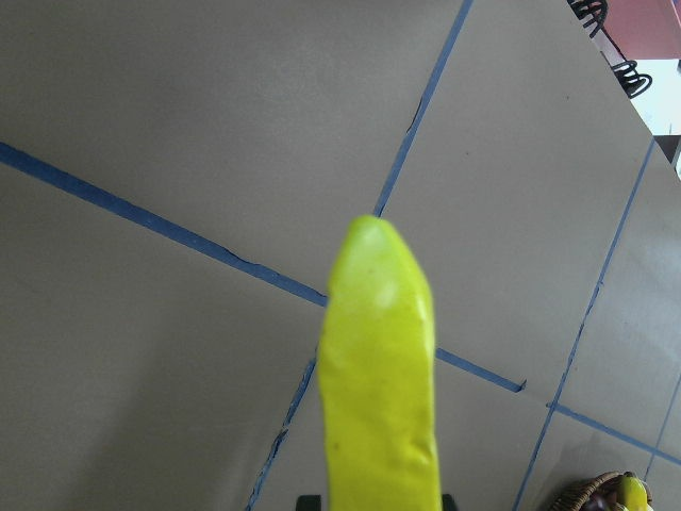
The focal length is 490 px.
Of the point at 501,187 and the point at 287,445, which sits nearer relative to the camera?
the point at 287,445

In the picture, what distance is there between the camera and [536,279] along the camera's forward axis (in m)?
0.58

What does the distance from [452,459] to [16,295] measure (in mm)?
446

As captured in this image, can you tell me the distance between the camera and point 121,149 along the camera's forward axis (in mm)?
299

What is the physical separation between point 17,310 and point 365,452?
240 mm

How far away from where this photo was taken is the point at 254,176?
0.35m

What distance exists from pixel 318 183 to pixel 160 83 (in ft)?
0.43

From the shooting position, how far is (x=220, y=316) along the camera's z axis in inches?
13.92

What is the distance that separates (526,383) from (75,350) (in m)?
0.50

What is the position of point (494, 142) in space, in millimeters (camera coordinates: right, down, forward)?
(154, -117, 497)

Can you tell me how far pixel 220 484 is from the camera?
0.37m

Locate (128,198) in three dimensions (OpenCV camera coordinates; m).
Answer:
(-0.131, -0.037, 0.305)

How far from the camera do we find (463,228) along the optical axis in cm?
49.1

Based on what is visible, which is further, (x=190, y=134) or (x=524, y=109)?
(x=524, y=109)

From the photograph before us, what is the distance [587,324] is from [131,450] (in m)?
0.58

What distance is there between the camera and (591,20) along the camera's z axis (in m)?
0.61

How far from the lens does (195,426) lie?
35.5 centimetres

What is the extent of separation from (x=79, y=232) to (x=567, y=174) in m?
0.52

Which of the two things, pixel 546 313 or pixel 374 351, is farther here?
pixel 546 313

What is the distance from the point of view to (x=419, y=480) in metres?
0.13

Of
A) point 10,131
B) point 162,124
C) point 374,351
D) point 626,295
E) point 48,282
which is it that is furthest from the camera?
point 626,295

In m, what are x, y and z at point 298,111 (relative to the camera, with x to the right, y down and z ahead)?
(-0.031, -0.108, 0.365)

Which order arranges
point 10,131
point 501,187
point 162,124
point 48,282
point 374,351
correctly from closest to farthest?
point 374,351 → point 10,131 → point 48,282 → point 162,124 → point 501,187
